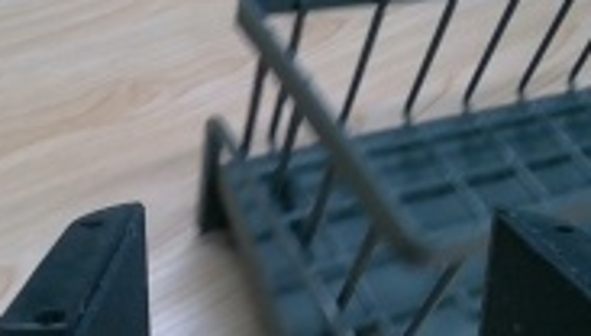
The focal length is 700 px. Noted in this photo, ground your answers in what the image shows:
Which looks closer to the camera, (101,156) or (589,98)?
(101,156)

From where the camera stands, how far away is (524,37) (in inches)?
15.92

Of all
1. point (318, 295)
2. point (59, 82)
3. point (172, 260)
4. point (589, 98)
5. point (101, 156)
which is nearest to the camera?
point (318, 295)

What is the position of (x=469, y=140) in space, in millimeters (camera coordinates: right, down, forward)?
(69, -11, 289)

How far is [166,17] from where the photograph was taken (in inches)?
13.76

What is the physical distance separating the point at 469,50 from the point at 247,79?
129 mm

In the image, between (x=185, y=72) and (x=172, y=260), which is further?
(x=185, y=72)

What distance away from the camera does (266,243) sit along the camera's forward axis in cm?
21.7

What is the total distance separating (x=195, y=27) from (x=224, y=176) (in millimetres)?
141

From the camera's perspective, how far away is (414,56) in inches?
14.51

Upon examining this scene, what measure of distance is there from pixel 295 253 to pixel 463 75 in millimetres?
191

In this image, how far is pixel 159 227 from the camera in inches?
10.10

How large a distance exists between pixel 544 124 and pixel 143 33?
0.610ft

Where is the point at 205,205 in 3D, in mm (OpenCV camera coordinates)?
(-33, 14, 251)

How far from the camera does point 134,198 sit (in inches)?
10.37

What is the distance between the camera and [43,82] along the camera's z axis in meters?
0.30

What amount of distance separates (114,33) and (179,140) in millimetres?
76

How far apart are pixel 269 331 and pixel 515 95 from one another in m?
0.20

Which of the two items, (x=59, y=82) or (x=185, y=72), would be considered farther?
(x=185, y=72)

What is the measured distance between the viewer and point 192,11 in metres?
0.36

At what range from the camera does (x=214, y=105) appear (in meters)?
0.31

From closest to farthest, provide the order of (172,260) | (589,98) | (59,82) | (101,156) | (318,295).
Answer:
(318,295) → (172,260) → (101,156) → (59,82) → (589,98)

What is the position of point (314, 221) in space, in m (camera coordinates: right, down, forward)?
(0.005, 0.016, 0.209)
